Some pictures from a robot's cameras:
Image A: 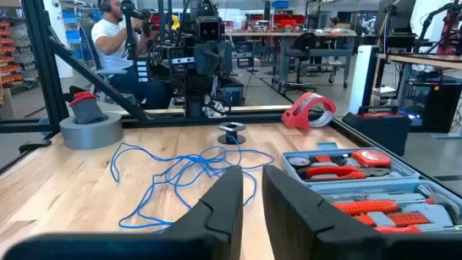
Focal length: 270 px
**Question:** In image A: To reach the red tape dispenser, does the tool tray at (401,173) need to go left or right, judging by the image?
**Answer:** Left

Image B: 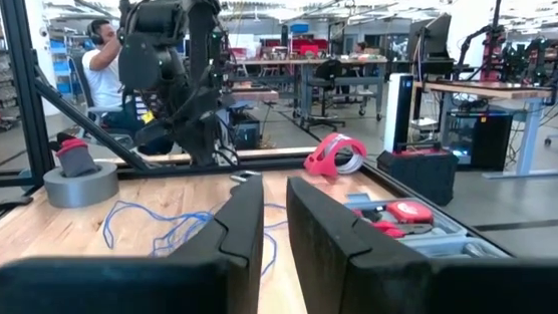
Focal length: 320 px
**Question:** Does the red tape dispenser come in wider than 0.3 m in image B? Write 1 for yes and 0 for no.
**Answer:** 0

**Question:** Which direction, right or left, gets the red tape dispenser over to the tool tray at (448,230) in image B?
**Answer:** Right

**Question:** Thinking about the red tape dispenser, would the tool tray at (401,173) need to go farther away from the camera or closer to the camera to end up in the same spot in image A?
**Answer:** Farther

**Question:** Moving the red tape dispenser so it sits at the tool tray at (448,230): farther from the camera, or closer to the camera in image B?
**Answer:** Closer

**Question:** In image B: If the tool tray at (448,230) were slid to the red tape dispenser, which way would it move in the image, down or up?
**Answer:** Up

